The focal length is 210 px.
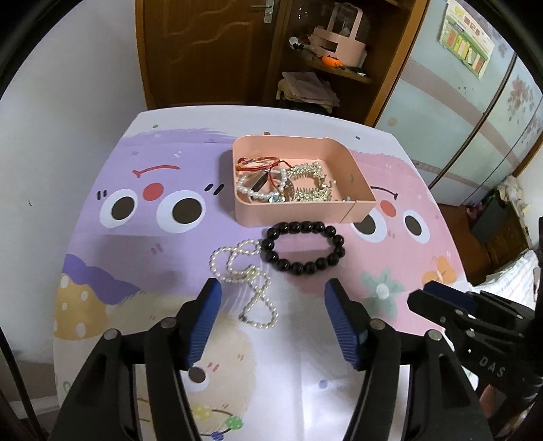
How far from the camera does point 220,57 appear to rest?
94.3cm

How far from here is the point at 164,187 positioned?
0.266 metres

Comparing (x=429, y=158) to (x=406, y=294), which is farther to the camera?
(x=429, y=158)

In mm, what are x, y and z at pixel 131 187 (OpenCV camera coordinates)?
(-207, -65, 258)

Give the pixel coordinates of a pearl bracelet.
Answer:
[249,193]

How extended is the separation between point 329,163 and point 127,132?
409 millimetres

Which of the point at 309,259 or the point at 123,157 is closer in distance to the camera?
the point at 309,259

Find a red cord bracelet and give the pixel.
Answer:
(258, 162)

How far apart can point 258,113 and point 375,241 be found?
1.123 ft

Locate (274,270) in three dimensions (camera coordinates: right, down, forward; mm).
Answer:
(5, 45, 229)

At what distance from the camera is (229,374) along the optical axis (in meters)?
0.165

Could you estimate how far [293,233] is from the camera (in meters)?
0.256

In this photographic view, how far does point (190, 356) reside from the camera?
0.065 metres

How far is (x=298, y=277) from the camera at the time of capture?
0.228 meters

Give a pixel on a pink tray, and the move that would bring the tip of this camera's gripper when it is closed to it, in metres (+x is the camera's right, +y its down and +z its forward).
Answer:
(356, 176), offset (0.125, -0.112, 0.145)

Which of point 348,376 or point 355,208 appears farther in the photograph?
point 355,208

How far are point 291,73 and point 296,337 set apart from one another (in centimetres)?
135.1

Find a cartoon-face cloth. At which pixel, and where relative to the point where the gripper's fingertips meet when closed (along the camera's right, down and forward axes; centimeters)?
[153,204], offset (-15.7, -7.0, 11.9)

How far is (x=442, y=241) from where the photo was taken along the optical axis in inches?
11.66

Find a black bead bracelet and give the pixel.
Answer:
(304, 249)

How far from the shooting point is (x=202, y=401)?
0.472 ft

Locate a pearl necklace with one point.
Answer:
[246,278]

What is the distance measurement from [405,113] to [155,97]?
5.057 ft
